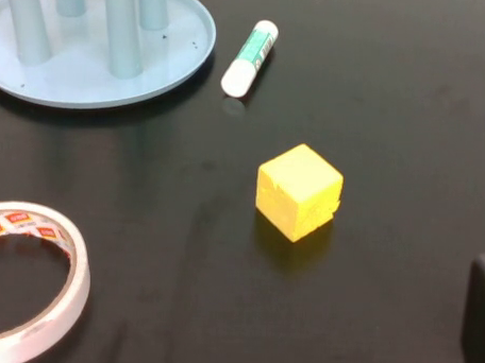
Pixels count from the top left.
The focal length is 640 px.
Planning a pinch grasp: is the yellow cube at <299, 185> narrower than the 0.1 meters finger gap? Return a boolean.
True

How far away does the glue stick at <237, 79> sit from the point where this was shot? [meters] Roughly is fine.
0.48

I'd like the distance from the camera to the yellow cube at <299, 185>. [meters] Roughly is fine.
0.37

